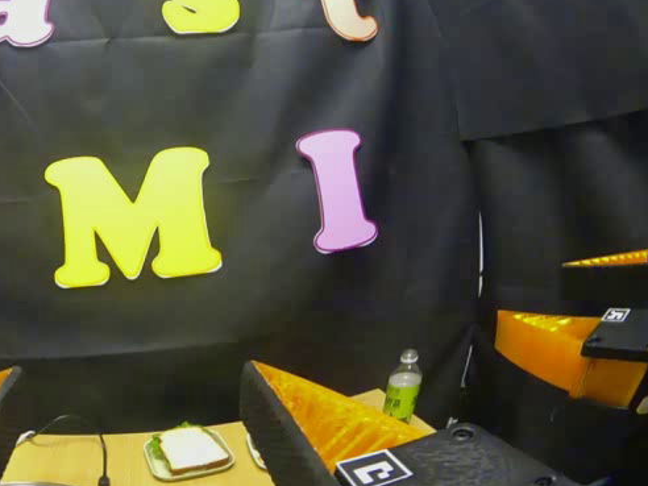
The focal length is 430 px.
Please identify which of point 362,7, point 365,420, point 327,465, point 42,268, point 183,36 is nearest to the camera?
point 327,465

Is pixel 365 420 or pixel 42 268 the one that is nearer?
pixel 365 420

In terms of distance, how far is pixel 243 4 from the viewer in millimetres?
819

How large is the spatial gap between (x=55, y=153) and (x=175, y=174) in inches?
9.66

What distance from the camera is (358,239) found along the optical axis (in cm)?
97.7

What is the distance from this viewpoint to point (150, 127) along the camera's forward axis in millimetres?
750

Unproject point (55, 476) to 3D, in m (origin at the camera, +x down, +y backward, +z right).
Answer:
(0.489, -0.522, -0.390)

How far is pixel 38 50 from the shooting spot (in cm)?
61.3

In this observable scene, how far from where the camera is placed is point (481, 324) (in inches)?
42.61

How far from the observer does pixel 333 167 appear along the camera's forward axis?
926 mm

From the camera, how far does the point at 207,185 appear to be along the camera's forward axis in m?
0.813

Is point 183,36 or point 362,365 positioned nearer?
point 183,36

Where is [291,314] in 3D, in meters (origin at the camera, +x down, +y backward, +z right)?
(0.176, -0.924, -0.064)

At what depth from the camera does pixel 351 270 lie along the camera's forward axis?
98.1 cm

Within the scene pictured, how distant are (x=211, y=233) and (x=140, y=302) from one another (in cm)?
21.3

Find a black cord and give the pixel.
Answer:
(106, 484)

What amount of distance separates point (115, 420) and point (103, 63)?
0.875 meters

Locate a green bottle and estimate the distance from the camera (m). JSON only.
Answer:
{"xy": [403, 383], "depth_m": 0.695}

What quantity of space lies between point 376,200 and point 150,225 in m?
0.520
